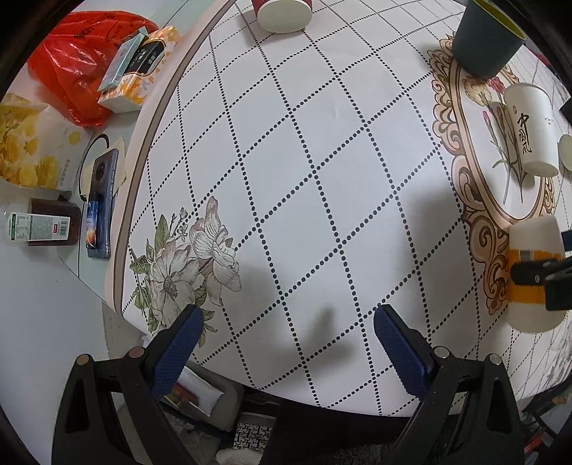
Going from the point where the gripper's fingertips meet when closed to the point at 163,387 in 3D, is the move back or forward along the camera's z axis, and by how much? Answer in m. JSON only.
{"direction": "back", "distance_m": 0.070}

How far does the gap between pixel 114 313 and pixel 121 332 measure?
8.2 centimetres

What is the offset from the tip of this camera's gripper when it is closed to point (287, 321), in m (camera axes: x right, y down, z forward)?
(0.000, 0.033, 0.052)

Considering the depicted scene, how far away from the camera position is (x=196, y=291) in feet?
0.662

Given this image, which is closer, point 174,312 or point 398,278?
point 398,278

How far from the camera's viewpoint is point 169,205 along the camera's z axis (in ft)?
0.682

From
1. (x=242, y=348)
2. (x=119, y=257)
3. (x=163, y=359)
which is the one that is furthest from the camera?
(x=119, y=257)

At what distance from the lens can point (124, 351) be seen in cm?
53.6

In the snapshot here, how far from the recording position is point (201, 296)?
20.0cm

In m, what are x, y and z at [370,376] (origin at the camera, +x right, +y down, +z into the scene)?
(0.077, 0.123, 0.166)

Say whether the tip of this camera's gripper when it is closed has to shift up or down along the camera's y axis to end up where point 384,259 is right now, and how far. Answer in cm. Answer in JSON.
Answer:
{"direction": "up", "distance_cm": 2.2}

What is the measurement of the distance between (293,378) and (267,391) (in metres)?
0.034

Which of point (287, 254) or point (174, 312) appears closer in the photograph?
point (287, 254)

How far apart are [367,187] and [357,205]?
17 millimetres

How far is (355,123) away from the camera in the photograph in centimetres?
16.7

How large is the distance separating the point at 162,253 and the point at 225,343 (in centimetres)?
11.7

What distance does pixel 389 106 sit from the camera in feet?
0.523

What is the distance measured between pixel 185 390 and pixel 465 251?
0.780 metres

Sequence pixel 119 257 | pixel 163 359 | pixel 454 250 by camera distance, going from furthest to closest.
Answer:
pixel 119 257
pixel 454 250
pixel 163 359

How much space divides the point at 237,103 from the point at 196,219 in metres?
0.127

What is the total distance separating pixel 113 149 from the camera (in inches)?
8.97

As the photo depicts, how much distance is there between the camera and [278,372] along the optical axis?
0.601 ft

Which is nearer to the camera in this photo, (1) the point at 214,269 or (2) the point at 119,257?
(1) the point at 214,269

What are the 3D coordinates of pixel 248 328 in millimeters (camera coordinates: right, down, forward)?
(-35, 79, 189)

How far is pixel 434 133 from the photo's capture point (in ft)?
0.496

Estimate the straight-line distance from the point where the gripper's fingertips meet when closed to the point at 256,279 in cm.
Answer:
6.3

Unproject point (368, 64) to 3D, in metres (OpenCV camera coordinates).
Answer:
(0.085, -0.186, 0.160)
